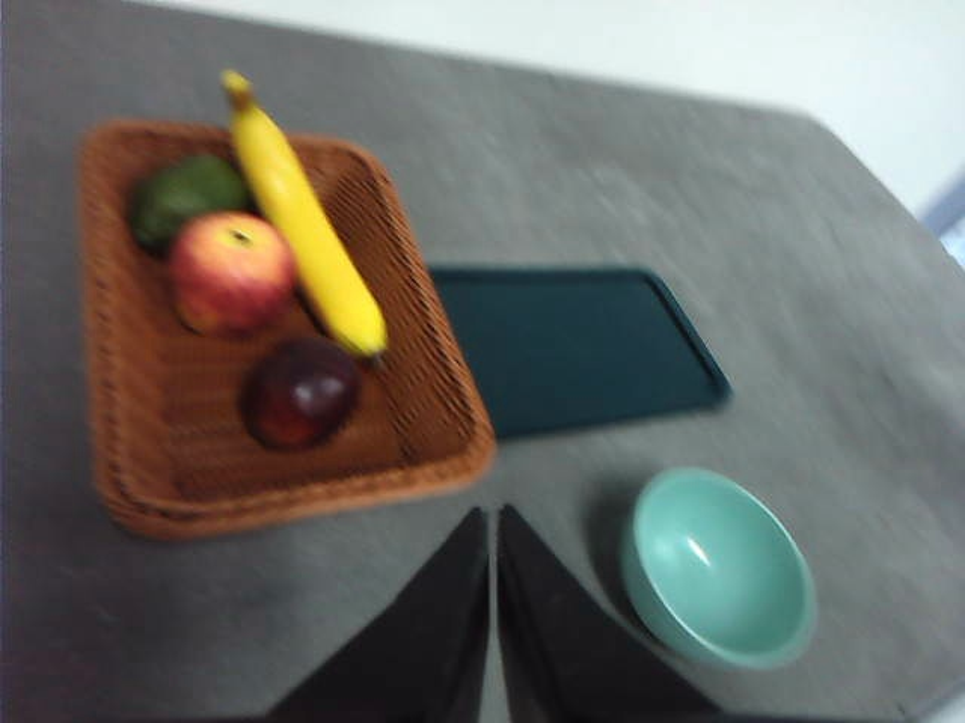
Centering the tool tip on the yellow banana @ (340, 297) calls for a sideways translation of 10 centimetres left.
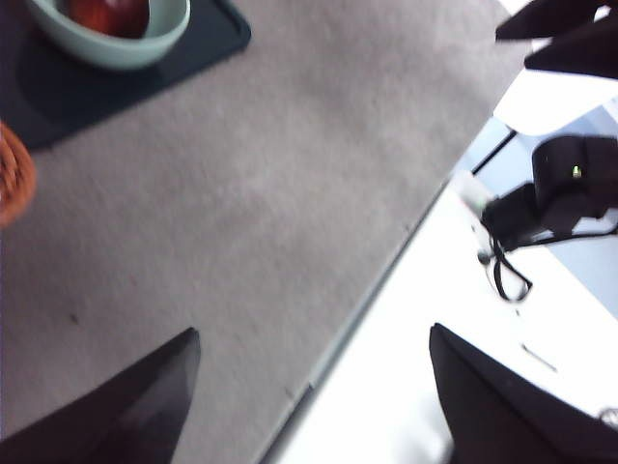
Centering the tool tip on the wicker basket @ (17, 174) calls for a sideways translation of 17 centimetres left.
